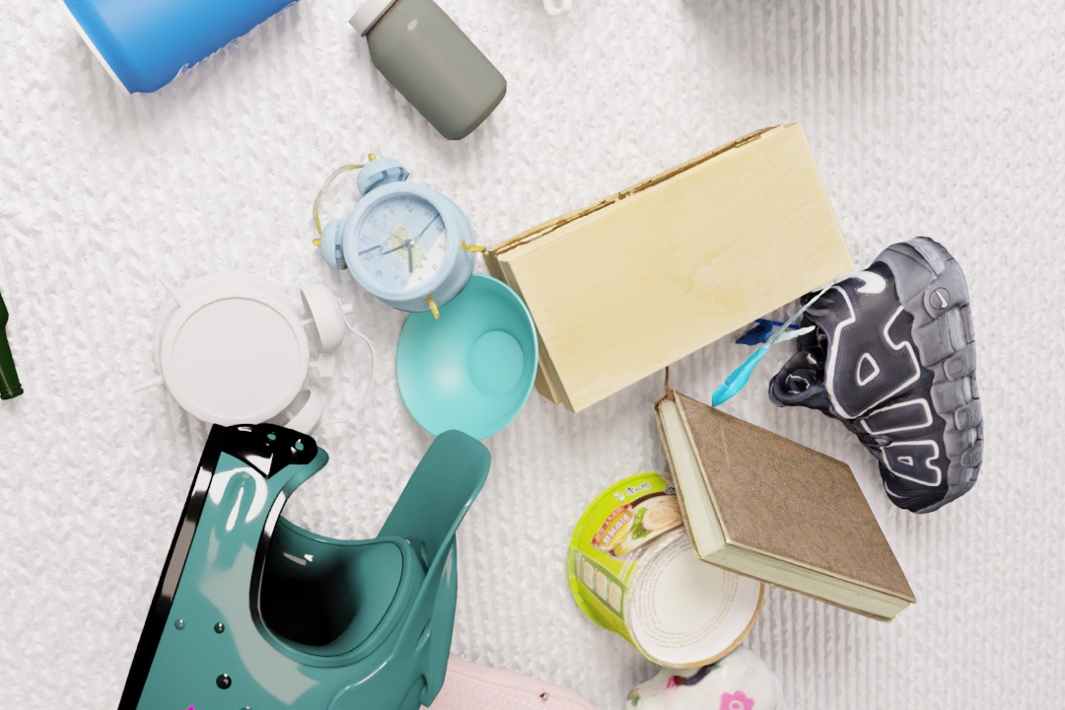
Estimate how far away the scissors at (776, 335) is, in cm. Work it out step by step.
Edges: (710, 406), (834, 282)
Actual size across the view ≈ 13.4 cm
Size in the image = √((834 - 710)² + (406 - 282)²) = 175 px
Focal length ≈ 900 px
Depth = focal length · actual size / size in the image = 900 · 13.4 / 175 = 68.9 cm
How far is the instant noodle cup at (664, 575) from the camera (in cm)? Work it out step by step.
Edges: (590, 502), (728, 653)
Actual size across the view ≈ 16.3 cm
Size in the image = √((728 - 590)² + (653 - 502)²) = 205 px
Depth = focal length · actual size / size in the image = 900 · 16.3 / 205 = 71.6 cm
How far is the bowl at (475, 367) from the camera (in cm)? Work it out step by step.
Edges: (478, 273), (478, 440)
Actual size across the view ≈ 12.2 cm
Size in the image = 440 - 273 = 167 px
Depth = focal length · actual size / size in the image = 900 · 12.2 / 167 = 65.7 cm
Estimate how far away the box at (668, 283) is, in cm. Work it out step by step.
Edges: (536, 332), (833, 205)
Actual size across the view ≈ 24.3 cm
Size in the image = √((833 - 536)² + (332 - 205)²) = 323 px
Depth = focal length · actual size / size in the image = 900 · 24.3 / 323 = 67.7 cm
